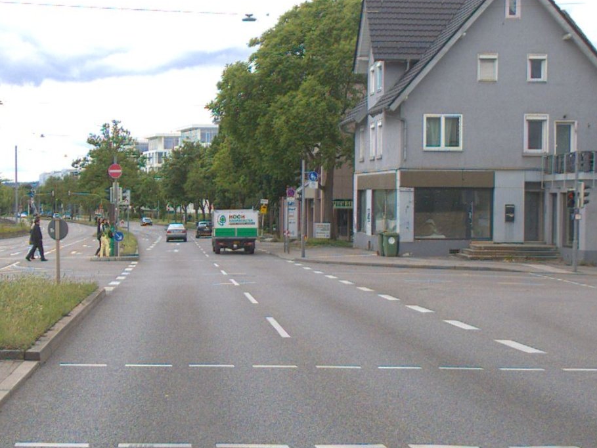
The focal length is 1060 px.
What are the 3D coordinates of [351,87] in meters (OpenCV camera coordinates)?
(3.15, -7.91, 65.00)

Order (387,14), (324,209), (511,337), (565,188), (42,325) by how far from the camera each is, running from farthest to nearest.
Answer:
(324,209) → (387,14) → (565,188) → (511,337) → (42,325)

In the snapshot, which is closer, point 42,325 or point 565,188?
point 42,325

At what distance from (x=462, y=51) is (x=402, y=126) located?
3991 mm

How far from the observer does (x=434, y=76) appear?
46.2 metres

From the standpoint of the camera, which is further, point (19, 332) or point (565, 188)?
point (565, 188)

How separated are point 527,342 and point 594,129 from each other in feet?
112

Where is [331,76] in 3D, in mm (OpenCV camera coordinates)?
(1873, -8113, 61620)

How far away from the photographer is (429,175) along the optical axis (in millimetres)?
46144

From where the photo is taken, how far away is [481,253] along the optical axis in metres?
44.9

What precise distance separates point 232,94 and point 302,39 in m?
5.25

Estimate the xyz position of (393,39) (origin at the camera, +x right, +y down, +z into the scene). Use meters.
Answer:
(4.31, -8.08, 49.36)

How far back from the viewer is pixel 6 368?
34.8 ft

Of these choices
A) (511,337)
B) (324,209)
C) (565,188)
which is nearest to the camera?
(511,337)

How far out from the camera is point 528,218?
47.2 m

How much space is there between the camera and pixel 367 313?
18.8m

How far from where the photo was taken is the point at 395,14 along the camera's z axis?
50.3 metres

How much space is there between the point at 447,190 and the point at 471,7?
30.1 feet

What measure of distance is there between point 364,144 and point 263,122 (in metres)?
9.73

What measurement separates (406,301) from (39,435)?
14.9 m

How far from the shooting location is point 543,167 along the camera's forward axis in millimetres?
46688

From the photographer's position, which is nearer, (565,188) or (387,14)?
(565,188)

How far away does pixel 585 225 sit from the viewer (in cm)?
4280
